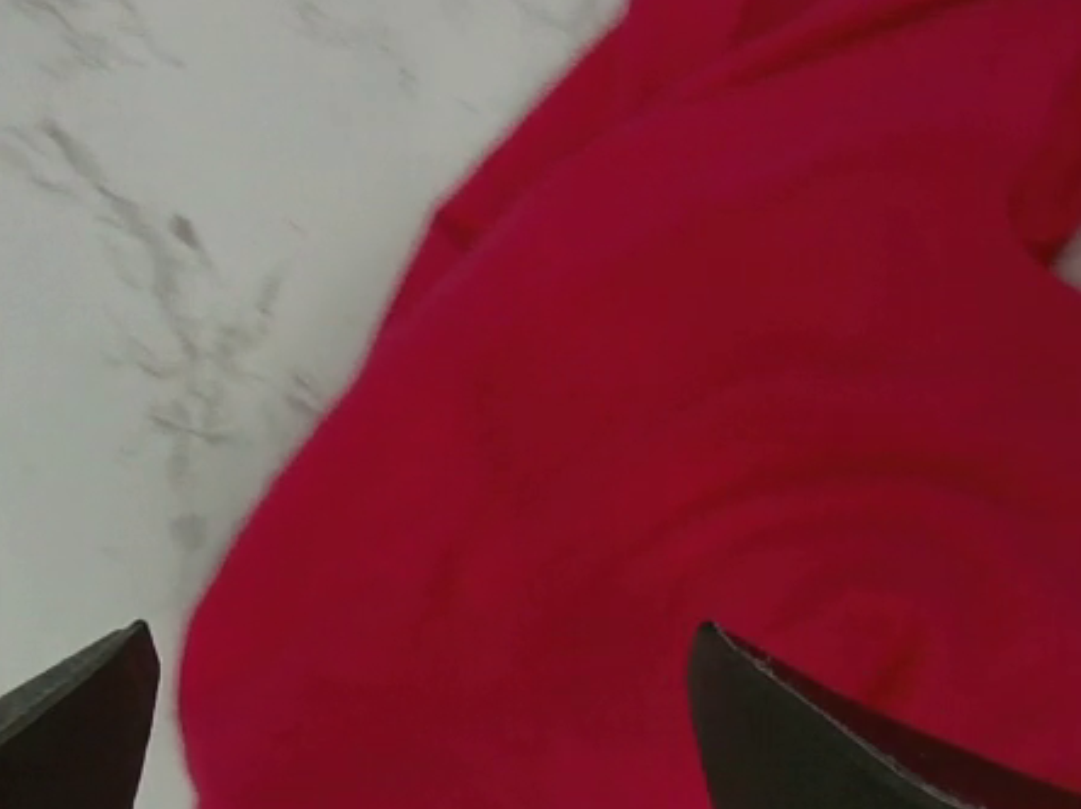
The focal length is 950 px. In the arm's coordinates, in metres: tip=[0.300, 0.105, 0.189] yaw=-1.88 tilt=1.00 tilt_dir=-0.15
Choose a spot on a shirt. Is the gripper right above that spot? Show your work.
Shirt: pixel (751, 421)
Spot straight below the gripper: (537, 642)
Error right in the image ~ 0.067 m
Error up in the image ~ 0.066 m
Image right, in the arm's axes = (cos(yaw), sin(yaw)) = (cos(-1.88), sin(-1.88)) = (-0.304, -0.953)
Image up, in the arm's axes = (-sin(yaw), cos(yaw)) = (0.953, -0.304)
Move = error right * image right + error up * image up = 0.067 * (-0.304, -0.953) + 0.066 * (0.953, -0.304) = (0.043, -0.084) m
New position = tip + move = (0.300, 0.105) + (0.043, -0.084) = (0.343, 0.021) m
Length of the move = sqrt(0.043**2 + (-0.084)**2) = 0.094 m
Lined up (within 0.02 m)? 0.094 >= 0.02, so no
